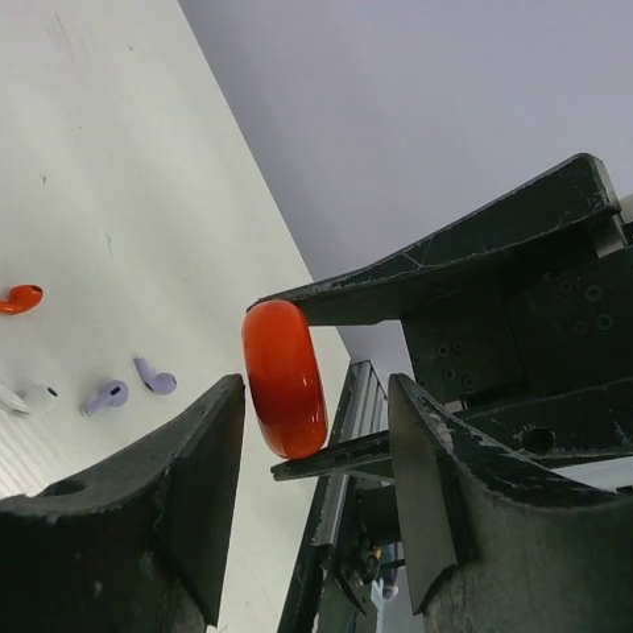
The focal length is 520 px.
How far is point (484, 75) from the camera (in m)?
0.65
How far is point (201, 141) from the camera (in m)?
0.55
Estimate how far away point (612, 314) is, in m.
0.16
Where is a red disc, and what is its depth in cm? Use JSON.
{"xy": [282, 369], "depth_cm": 14.1}
